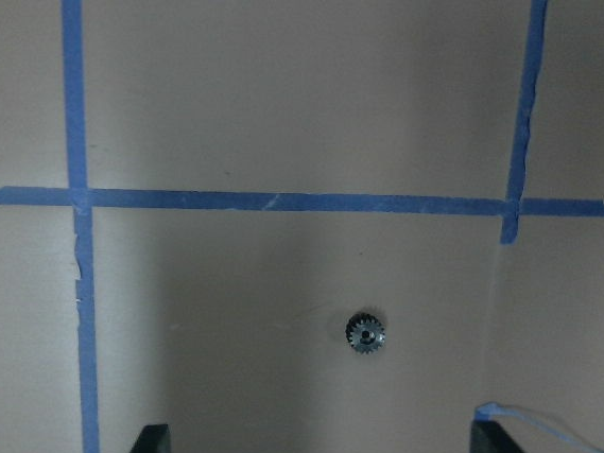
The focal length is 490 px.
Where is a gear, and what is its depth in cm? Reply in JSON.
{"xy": [364, 328], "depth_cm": 28.7}
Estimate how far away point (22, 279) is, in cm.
27.5
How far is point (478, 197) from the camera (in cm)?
28.0
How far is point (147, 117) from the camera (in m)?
0.262
